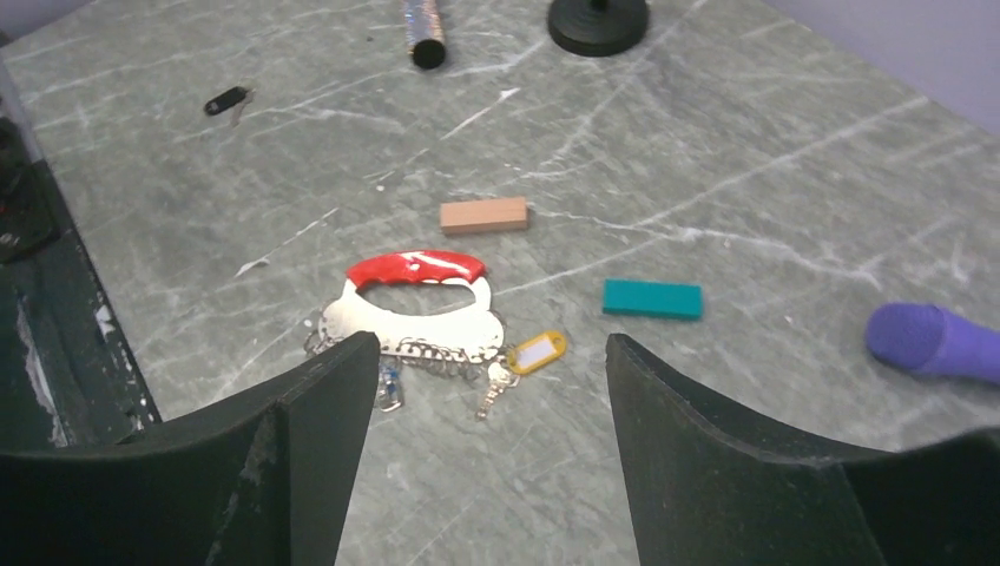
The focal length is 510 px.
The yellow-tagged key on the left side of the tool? No.
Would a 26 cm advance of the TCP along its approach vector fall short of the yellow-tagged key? No.
